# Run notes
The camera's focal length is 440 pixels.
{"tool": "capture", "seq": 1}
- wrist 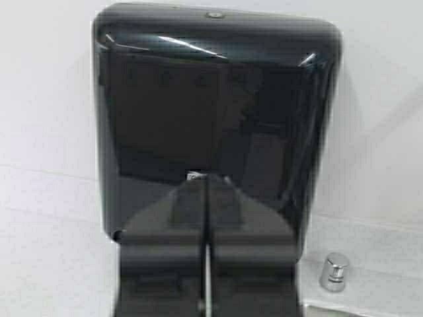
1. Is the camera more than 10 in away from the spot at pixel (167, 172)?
Yes
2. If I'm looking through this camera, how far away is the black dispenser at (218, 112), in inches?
The depth of the black dispenser at (218, 112) is 20 in.
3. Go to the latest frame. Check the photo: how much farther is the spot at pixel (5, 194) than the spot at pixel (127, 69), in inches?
Depth-wise, the spot at pixel (5, 194) exceeds the spot at pixel (127, 69) by 13 in.
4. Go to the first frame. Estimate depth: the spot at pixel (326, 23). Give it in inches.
In camera coordinates, the spot at pixel (326, 23) has a depth of 22 in.
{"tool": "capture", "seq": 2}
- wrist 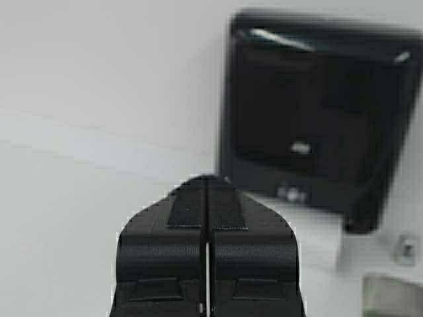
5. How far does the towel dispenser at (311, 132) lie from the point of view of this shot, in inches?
From where the picture was taken, the towel dispenser at (311, 132) is about 26 in away.
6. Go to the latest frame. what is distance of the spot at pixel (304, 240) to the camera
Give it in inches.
In camera coordinates, the spot at pixel (304, 240) has a depth of 28 in.
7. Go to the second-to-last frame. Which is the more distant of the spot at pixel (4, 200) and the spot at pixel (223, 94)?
Comparing the spot at pixel (223, 94) and the spot at pixel (4, 200), the more distant object is the spot at pixel (4, 200).
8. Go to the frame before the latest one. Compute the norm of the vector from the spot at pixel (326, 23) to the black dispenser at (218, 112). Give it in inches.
As the crow flies, the spot at pixel (326, 23) to the black dispenser at (218, 112) is 8 in.
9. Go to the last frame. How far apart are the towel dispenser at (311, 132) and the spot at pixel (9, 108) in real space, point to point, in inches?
In the real scene, the towel dispenser at (311, 132) and the spot at pixel (9, 108) are separated by 31 in, point to point.
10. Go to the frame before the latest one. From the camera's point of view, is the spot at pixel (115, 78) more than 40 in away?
No
